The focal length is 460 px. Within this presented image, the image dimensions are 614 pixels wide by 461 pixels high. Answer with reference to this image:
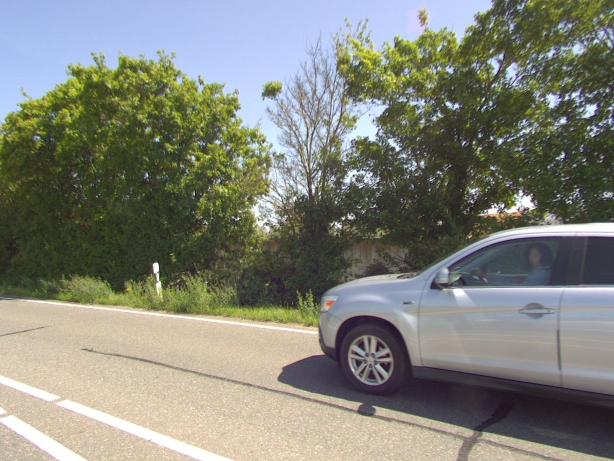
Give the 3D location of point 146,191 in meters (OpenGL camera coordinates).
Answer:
(-4.81, 1.13, -13.56)

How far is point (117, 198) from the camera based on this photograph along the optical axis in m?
14.9

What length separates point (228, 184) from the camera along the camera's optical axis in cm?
1409

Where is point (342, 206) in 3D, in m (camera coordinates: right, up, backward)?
(0.79, 0.51, -10.22)

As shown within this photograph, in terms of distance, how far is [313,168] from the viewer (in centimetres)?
1075

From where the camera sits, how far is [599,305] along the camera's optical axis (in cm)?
337

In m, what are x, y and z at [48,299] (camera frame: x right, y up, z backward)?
(-7.19, -1.87, -12.43)

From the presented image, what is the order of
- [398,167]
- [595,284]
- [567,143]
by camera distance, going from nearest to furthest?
1. [595,284]
2. [567,143]
3. [398,167]

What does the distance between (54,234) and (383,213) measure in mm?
12626

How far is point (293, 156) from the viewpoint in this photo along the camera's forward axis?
1139 cm

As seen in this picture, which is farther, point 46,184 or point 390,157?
point 46,184

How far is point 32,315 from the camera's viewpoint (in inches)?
383

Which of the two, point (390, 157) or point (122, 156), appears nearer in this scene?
point (390, 157)

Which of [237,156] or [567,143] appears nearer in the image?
[567,143]

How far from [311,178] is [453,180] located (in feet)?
11.5

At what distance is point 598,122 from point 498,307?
5785mm

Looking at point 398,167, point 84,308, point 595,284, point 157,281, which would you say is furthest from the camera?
point 157,281

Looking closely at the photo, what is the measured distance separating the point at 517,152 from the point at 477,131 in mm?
880

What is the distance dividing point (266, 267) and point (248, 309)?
1.67 metres

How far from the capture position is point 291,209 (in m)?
11.0

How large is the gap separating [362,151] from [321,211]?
1612mm

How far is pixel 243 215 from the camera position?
13.1 metres

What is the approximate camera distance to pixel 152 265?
43.7 feet
